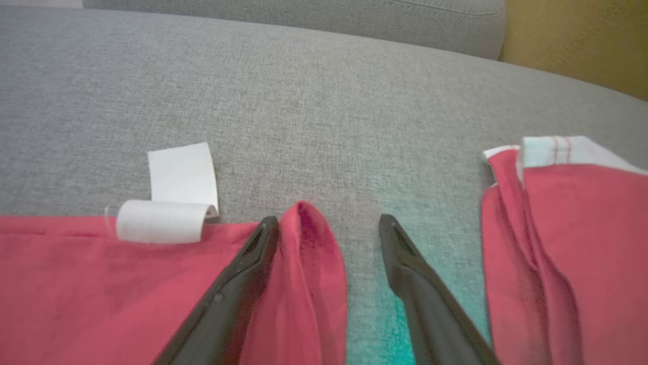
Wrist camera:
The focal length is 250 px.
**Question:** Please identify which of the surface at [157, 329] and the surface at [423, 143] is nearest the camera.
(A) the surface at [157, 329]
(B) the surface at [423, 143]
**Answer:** (A) the surface at [157, 329]

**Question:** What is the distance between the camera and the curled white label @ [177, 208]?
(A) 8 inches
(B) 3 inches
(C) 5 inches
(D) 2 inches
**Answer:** (B) 3 inches

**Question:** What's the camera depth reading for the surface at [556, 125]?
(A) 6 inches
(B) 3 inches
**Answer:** (A) 6 inches

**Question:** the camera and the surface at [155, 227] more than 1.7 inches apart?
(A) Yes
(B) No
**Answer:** (A) Yes

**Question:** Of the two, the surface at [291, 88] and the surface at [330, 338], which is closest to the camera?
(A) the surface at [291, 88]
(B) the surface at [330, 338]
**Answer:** (B) the surface at [330, 338]

